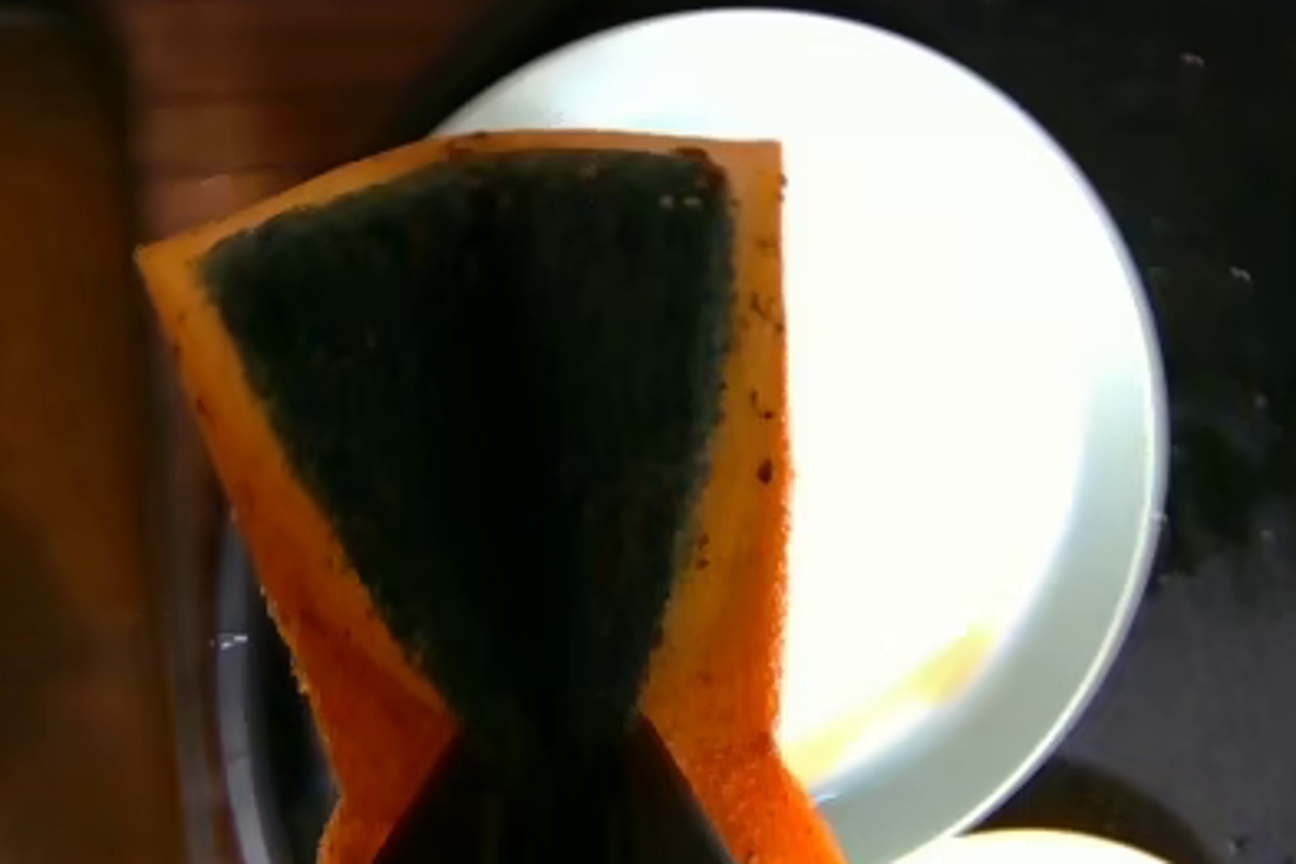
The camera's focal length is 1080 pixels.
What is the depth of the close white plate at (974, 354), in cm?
23.2
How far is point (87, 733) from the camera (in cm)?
21.9
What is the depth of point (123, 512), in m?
0.215
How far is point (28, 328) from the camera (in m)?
0.208
